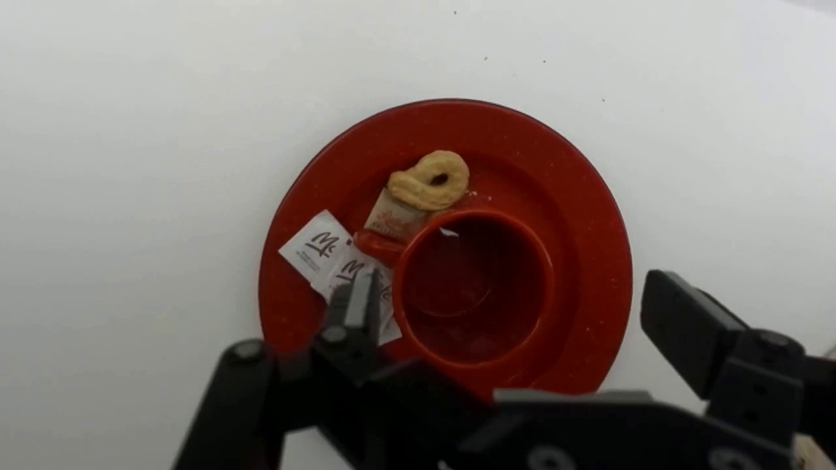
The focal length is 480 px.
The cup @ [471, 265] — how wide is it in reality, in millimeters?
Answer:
94 mm, roughly.
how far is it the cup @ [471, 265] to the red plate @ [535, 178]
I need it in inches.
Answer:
It comes to 2.9 in.
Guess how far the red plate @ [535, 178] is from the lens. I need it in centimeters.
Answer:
32.9 cm from the camera.
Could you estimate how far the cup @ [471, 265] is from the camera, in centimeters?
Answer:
The camera is 34.1 cm from the cup @ [471, 265].
